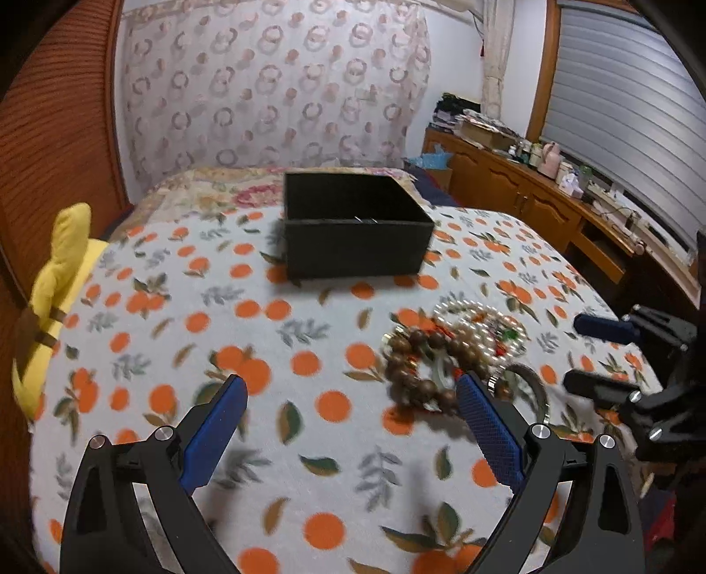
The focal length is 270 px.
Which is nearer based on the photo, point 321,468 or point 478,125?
point 321,468

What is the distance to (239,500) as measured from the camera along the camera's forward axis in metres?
0.10

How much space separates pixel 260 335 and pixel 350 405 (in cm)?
8.1

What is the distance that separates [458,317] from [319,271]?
127mm

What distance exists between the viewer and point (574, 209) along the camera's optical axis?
95.4 cm

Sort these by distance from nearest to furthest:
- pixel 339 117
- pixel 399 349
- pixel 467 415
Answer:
pixel 467 415 < pixel 399 349 < pixel 339 117

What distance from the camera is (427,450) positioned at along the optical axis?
14.0 cm

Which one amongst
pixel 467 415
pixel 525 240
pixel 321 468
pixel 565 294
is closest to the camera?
pixel 467 415

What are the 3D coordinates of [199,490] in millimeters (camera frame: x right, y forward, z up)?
(-83, 103, -103)

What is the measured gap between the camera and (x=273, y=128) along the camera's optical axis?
163.0cm

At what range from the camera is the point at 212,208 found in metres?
0.89

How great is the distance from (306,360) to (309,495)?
8.9 centimetres

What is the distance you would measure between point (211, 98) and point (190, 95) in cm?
16.9

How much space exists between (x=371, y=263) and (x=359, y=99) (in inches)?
80.11

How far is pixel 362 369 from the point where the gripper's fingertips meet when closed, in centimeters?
4.9

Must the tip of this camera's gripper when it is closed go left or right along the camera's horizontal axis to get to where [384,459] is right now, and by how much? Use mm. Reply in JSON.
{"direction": "right", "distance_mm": 18}

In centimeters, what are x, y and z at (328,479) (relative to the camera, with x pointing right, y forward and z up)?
(-1.3, 12.3, -9.6)

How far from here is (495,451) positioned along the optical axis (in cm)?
7.2

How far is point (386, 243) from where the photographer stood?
22.4 centimetres

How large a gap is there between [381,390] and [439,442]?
0.167ft

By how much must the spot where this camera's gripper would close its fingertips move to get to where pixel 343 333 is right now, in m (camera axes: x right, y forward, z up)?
(-0.007, 0.067, 0.011)

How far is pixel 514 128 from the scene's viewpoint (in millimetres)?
1492

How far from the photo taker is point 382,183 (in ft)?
1.01

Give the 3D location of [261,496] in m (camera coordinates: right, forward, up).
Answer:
(-0.048, 0.109, -0.102)

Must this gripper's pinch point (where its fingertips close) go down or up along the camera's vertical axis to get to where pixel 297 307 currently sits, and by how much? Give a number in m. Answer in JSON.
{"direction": "up", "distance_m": 0.029}

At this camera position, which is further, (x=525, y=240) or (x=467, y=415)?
(x=525, y=240)

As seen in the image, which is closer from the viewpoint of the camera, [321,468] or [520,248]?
[321,468]
